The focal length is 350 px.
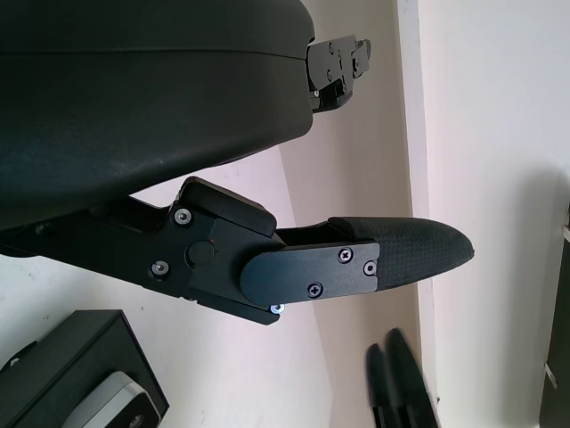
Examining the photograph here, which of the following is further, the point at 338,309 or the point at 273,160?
the point at 338,309

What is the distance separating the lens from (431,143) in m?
0.628

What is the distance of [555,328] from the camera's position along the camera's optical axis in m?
0.748

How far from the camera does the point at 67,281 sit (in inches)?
8.34

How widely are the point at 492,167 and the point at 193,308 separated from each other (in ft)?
1.894

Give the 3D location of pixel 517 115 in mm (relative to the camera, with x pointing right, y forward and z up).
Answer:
(396, 587, 162)

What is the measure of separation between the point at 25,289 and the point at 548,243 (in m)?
0.818

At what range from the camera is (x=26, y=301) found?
0.616ft

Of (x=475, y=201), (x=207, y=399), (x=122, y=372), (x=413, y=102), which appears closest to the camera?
(x=122, y=372)

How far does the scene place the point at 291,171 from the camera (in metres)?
0.639

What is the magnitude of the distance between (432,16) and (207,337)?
0.567 meters

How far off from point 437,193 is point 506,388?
1.860ft

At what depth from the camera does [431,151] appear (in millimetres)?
634

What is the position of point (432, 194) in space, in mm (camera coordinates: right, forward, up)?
(285, 669, 31)

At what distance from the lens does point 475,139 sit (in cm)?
61.4

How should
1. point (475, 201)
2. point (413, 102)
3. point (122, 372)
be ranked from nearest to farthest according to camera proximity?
point (122, 372) < point (413, 102) < point (475, 201)

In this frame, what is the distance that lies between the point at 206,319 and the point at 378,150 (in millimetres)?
402

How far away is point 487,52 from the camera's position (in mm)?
554

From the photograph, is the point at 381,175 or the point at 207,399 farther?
the point at 381,175

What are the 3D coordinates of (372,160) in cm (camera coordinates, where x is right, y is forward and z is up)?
(15.3, 60.4, 8.8)

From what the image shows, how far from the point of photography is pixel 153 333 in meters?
0.279

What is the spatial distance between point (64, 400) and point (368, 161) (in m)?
0.538

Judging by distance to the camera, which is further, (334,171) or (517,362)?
(517,362)
